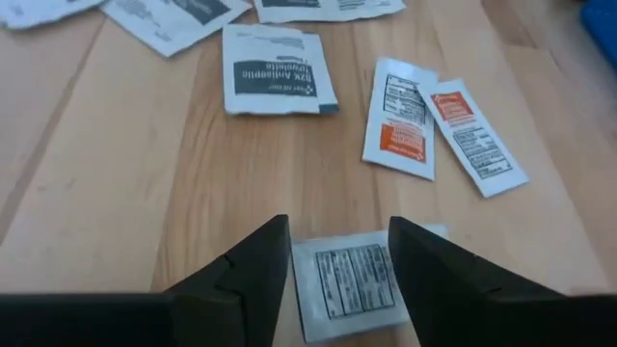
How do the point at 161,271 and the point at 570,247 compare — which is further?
the point at 570,247

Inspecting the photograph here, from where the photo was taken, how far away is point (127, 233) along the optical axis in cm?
9.4

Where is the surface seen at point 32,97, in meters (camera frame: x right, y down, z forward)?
(-0.093, -0.026, 0.104)

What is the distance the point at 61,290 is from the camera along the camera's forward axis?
0.275 ft

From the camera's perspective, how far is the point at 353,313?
100 mm

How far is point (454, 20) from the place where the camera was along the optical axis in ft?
0.60

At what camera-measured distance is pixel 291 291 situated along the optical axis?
0.10 meters

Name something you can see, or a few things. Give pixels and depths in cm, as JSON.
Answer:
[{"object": "white packet", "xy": [356, 280], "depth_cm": 10.5}]

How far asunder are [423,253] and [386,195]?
0.04 metres

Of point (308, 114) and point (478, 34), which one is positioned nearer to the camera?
point (308, 114)

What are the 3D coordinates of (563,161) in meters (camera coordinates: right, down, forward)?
(0.127, -0.006, 0.155)

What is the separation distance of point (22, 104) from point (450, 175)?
0.16 metres

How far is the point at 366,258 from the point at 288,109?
0.06 m

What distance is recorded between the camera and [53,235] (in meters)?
0.09

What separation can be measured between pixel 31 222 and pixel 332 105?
0.355 ft

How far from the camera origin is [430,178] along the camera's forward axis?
129mm

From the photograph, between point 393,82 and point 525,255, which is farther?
point 393,82

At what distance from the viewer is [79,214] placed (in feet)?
0.30
